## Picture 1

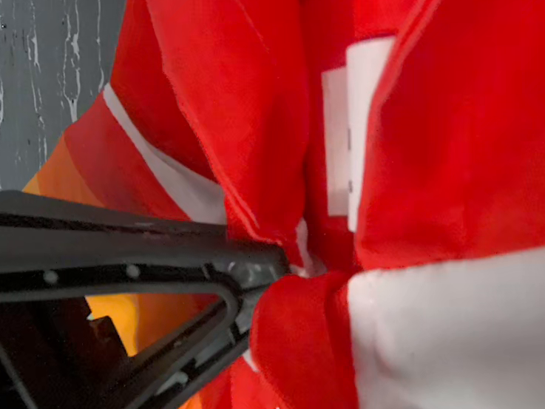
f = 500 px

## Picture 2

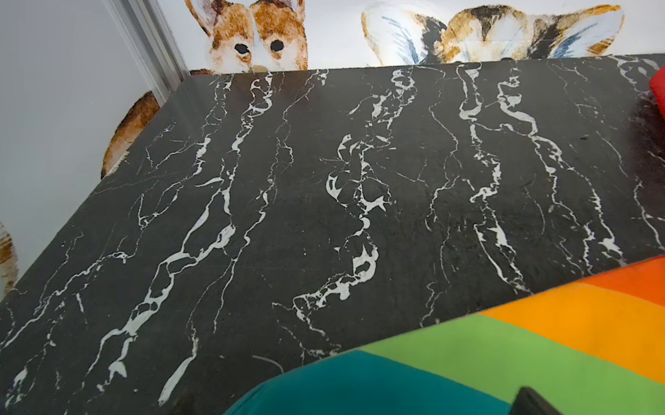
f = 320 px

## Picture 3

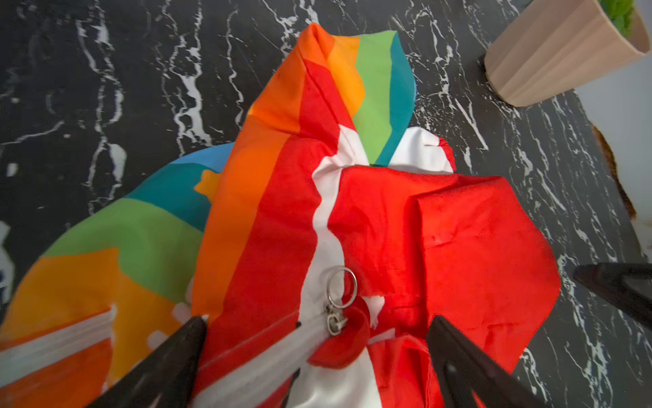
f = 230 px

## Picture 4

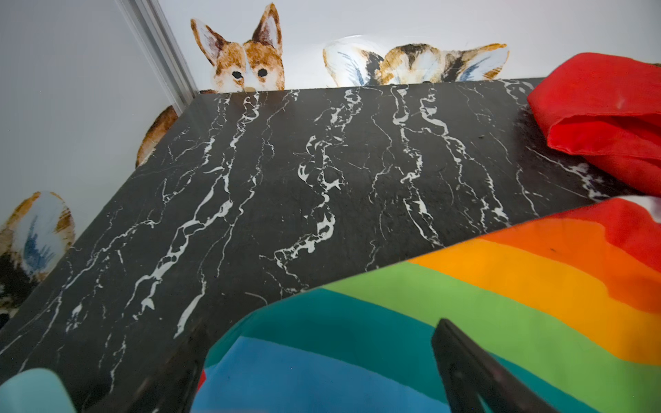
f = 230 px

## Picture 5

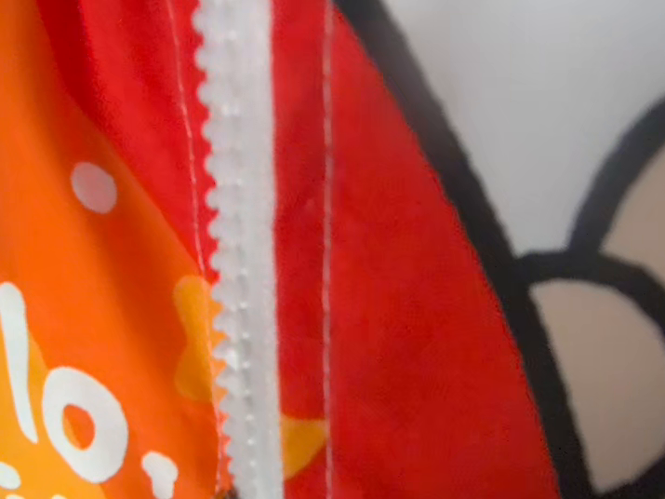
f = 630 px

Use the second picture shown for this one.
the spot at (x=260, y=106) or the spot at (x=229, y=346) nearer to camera Going with the spot at (x=229, y=346).
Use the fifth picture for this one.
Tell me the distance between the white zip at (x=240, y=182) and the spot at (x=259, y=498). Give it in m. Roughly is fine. About 0.04 m, straight-line.
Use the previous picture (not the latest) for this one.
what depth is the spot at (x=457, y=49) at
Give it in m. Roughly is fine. Estimated at 0.35 m.
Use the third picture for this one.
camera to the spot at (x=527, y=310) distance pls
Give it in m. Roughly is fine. It's 0.20 m away.
